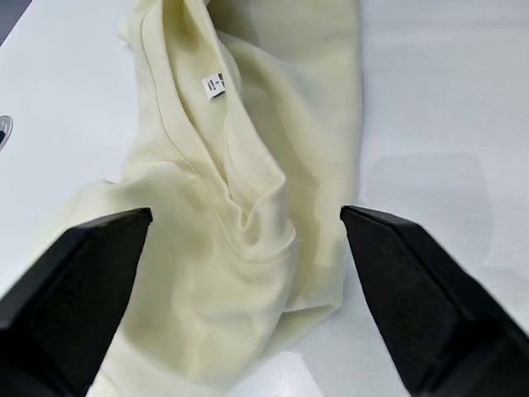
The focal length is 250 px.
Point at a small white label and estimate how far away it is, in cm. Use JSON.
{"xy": [214, 83], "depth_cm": 14.8}
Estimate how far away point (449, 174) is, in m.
0.142
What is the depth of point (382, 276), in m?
0.072
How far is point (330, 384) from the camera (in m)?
0.128
